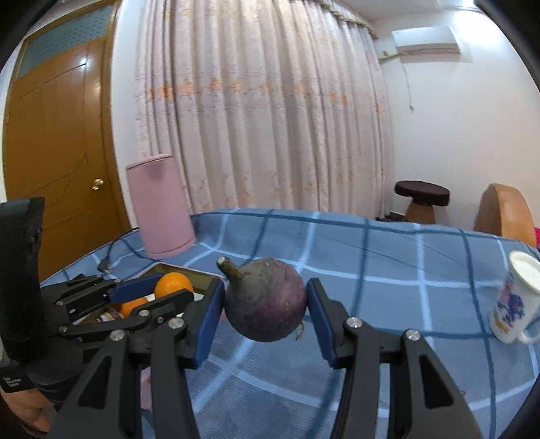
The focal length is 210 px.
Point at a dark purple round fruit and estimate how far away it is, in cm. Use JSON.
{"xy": [267, 306], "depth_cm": 9.6}
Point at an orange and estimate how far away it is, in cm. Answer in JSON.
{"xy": [174, 285], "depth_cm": 15.9}
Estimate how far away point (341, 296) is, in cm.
26.7
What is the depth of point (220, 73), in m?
0.907
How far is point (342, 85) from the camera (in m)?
1.380
